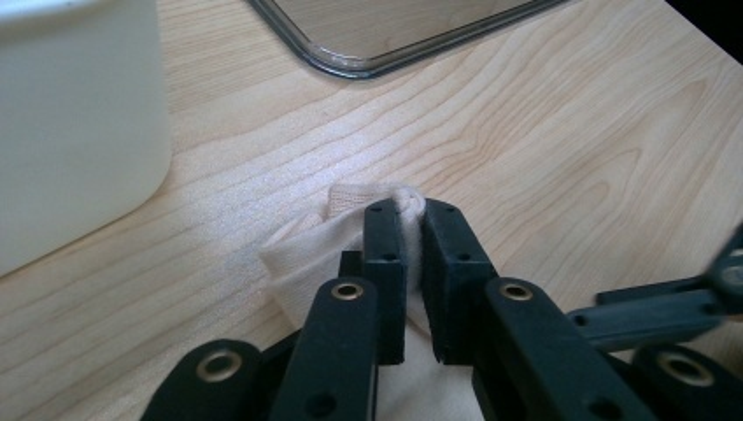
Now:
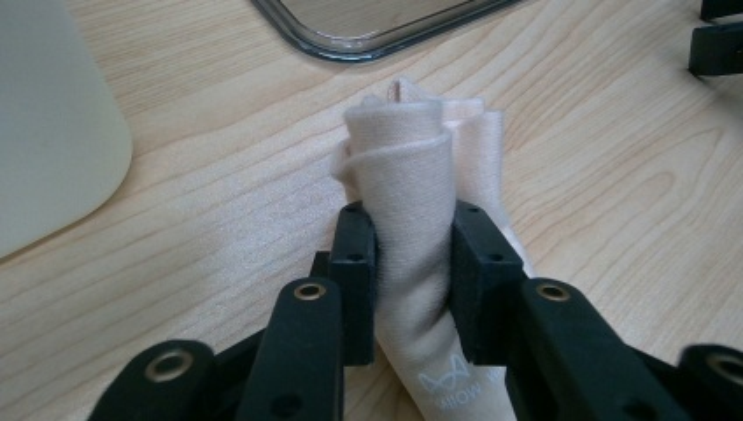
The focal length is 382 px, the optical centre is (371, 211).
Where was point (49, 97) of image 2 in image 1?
[147, 103]
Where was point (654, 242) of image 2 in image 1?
[597, 238]
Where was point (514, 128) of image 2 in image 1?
[489, 143]
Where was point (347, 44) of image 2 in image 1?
[346, 62]
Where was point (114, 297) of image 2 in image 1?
[164, 284]
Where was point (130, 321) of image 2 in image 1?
[181, 306]
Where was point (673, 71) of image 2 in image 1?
[605, 100]
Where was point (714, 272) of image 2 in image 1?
[639, 261]
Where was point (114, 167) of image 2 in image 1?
[163, 165]
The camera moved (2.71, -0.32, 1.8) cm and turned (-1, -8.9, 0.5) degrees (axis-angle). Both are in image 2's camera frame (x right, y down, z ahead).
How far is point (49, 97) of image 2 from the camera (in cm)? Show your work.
In image 1: (147, 103)
Lens distortion: small
With the camera's turn undone = (147, 103) rotated by (1, 8.9, -0.5) degrees = (219, 106)
Shift in x = 219 - 49 = 170 px
Pixels from centre = 219 - 371 = -152 px
Depth = (focal length × move right - pixels from centre × move ahead) / shift = (382 × 2.71 - (-152) × 1.8) / 170 = (1035.22 - (-273.6)) / 170 = 1308.82 / 170 = 7.7 cm
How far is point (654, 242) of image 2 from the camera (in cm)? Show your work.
In image 1: (597, 238)
Lens distortion: small
With the camera's turn undone = (597, 238) rotated by (1, 8.9, -0.5) degrees = (686, 232)
Shift in x = 686 - 654 = 32 px
Pixels from centre = 686 - 371 = 315 px
Depth = (focal length × move right - pixels from centre × move ahead) / shift = (382 × 2.71 - 315 × 1.8) / 32 = (1035.22 - 567) / 32 = 468.22 / 32 = 14.6 cm
